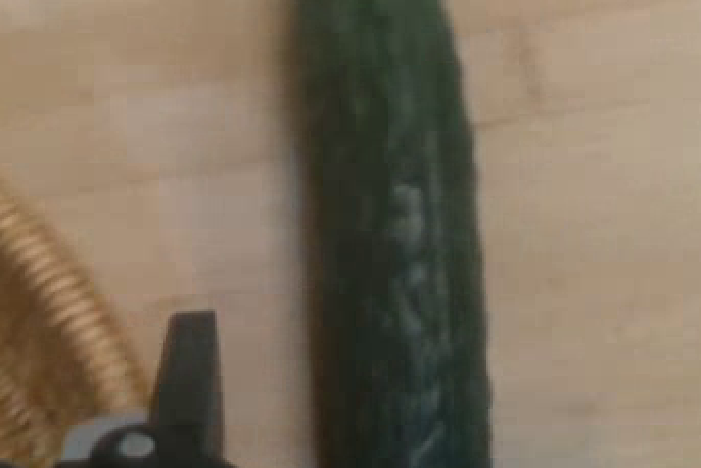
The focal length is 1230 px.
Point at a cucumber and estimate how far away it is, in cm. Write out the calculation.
Location: (401, 366)
Endpoints: (308, 216), (476, 206)
Size in pixels = sqrt((476 - 308)^2 + (216 - 206)^2) = 168 px
Physical size ≈ 4.2 cm
Depth = focal length * physical size / size in pixels = 1230 * 4.2 / 168 = 30.8 cm
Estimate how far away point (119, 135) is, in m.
0.332
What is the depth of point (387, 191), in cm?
30.1
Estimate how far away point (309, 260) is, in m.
0.317
